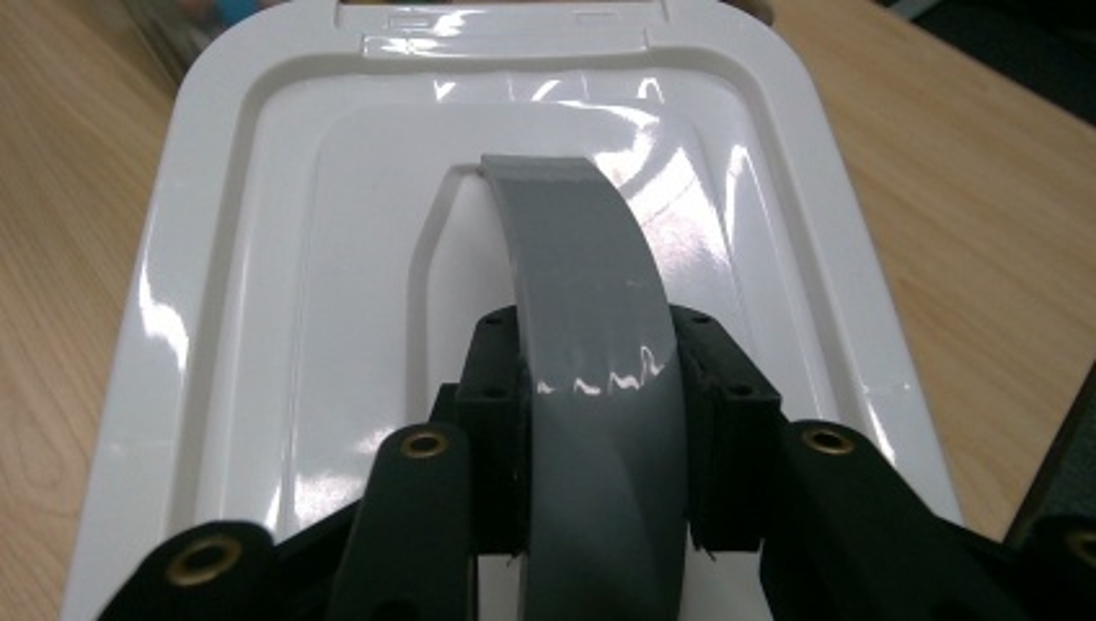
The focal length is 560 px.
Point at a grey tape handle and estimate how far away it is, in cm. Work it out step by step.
Location: (598, 342)
Edge pixels: (533, 392), (677, 378)
Span in pixels = sqrt((677 - 533)**2 + (392 - 378)**2) = 145 px
Actual span ~ 2.1 cm
Distance = focal length * actual span / span in pixels = 560 * 2.1 / 145 = 8.1 cm
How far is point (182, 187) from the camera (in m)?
0.16
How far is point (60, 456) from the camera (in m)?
0.18
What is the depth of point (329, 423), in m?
0.15
